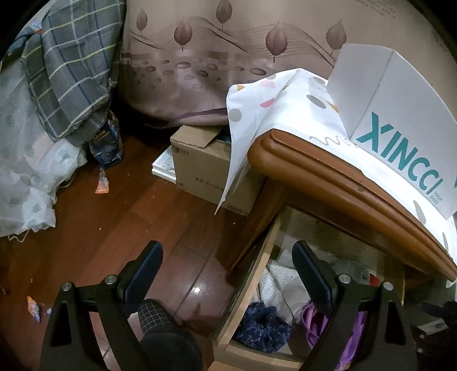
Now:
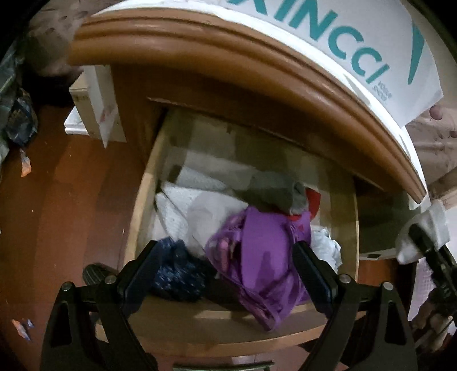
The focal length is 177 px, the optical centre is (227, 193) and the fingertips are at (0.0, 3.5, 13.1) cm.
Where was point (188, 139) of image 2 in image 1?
[287, 225]
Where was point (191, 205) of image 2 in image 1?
[290, 281]
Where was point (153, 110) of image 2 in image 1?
[278, 206]
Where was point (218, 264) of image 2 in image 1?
[305, 326]
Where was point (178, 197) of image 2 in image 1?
[281, 273]
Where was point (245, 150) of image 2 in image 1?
[325, 238]
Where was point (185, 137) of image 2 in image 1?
[286, 223]
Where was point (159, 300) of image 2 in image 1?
[245, 348]
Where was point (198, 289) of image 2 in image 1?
[280, 344]
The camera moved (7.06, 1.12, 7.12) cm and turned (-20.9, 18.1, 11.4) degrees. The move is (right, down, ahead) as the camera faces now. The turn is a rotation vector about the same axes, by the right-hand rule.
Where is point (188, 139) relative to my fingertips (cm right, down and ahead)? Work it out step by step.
In image 1: (287, 225)
Lens distortion: too large to triangulate
Depth by eye ≈ 28.3 cm
Right of the camera ≈ -6.6 cm
Down from the camera ≈ -9.1 cm
Offset = (right, down, depth) - fingertips = (-6.6, -9.1, 28.3) - (0.0, 3.5, 13.1) = (-6.6, -12.6, 15.2) cm
Would closing now pinch that exact spot? no
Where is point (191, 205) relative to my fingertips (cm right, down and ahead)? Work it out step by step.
In image 1: (290, 281)
Lens distortion: too large to triangulate
Depth by eye ≈ 20.3 cm
Right of the camera ≈ -4.3 cm
Down from the camera ≈ 1.3 cm
Offset = (right, down, depth) - fingertips = (-4.3, 1.3, 20.3) - (0.0, 3.5, 13.1) = (-4.3, -2.2, 7.2) cm
Would closing now pinch that exact spot? no
